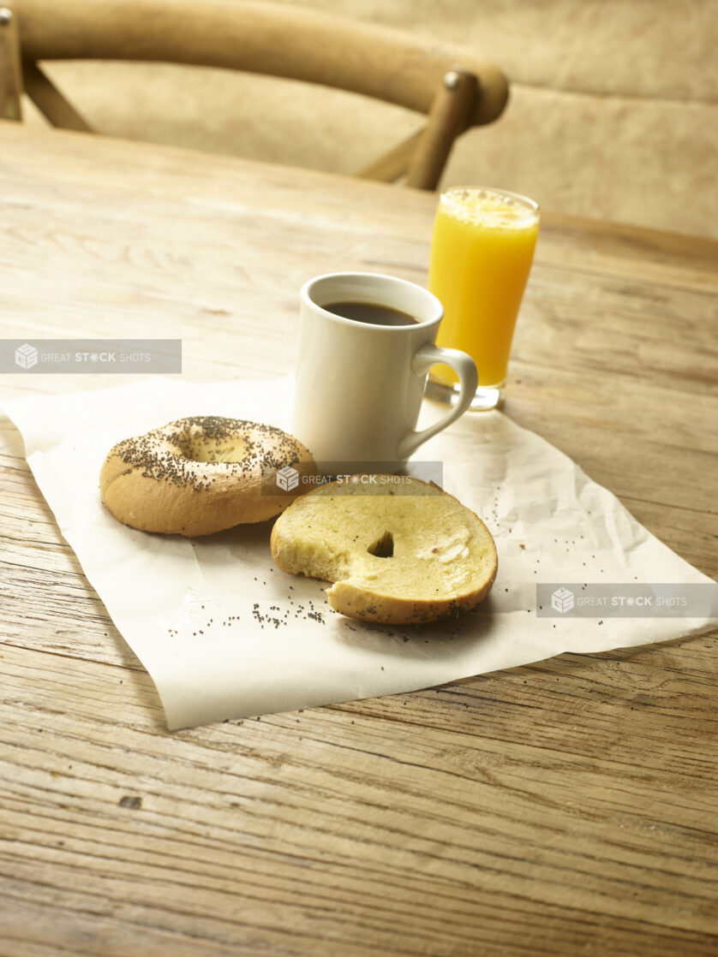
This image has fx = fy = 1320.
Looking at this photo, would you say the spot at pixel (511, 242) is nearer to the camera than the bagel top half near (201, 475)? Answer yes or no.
no
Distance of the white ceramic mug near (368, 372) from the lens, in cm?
67.6 cm
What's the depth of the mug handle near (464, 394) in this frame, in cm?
69.2 cm
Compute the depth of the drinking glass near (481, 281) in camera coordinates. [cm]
78.3 cm
